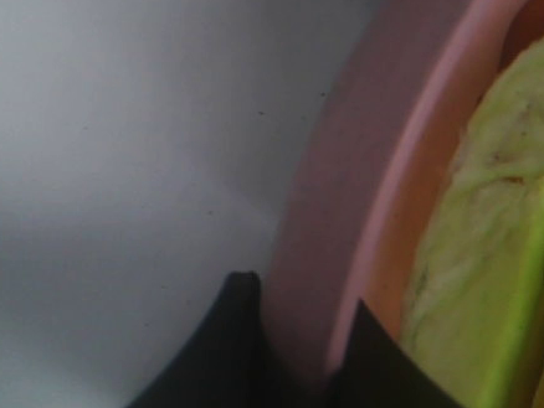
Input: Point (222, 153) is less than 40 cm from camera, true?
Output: yes
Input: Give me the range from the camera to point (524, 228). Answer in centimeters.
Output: 12.5 cm
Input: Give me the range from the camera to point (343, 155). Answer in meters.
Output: 0.083 m
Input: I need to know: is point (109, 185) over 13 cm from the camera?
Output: yes
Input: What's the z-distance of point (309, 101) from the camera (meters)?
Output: 0.273 m
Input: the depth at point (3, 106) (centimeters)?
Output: 20.0 cm
